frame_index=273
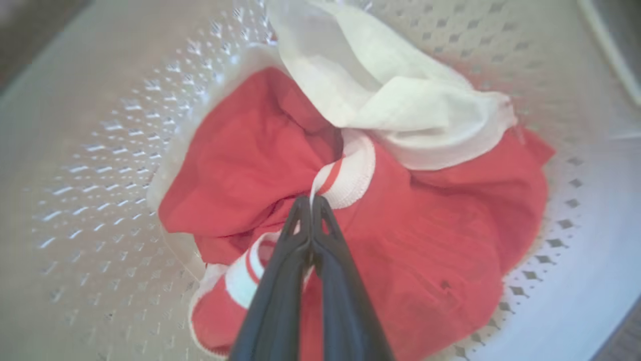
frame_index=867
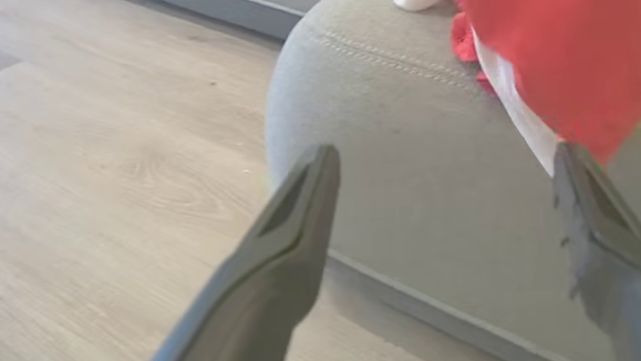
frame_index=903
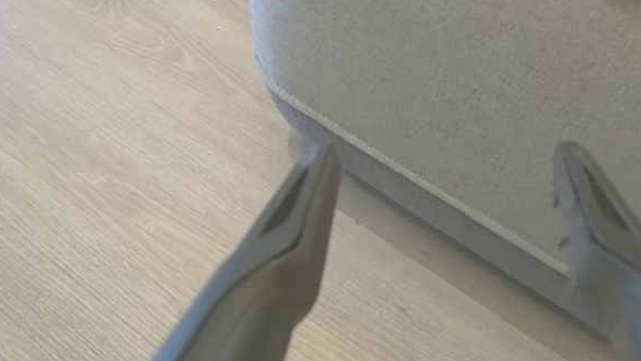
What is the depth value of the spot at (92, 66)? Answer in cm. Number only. 69.8
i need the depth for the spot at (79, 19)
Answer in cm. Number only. 75.3
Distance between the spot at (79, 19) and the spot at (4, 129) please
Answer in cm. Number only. 20.0
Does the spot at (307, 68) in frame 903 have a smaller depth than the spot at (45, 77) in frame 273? no
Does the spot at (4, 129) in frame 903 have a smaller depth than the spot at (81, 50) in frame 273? no
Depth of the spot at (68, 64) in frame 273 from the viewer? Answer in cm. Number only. 19.6
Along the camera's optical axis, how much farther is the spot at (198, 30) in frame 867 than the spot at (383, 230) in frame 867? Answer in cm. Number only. 72.6
